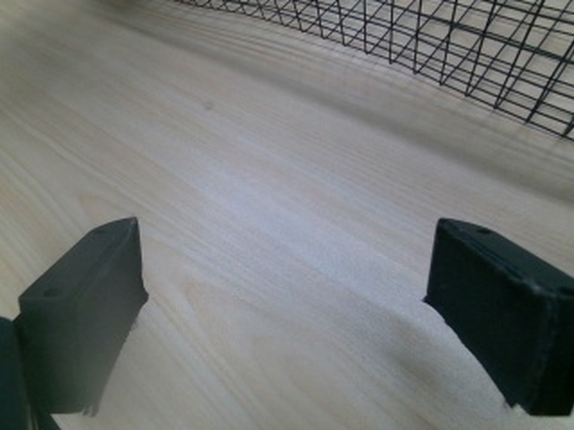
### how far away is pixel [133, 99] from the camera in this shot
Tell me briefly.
The distance from the camera to pixel [133, 99] is 22.1 centimetres.

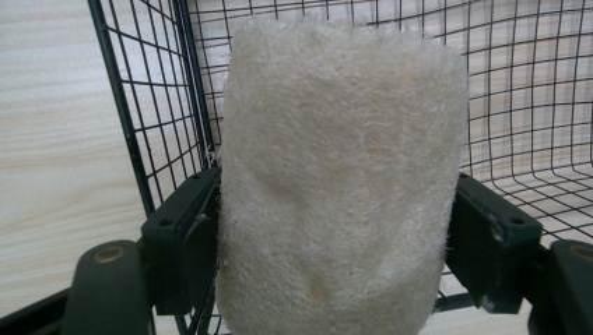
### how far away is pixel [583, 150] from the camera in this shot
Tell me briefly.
The distance from the camera to pixel [583, 150] is 18.9 centimetres.

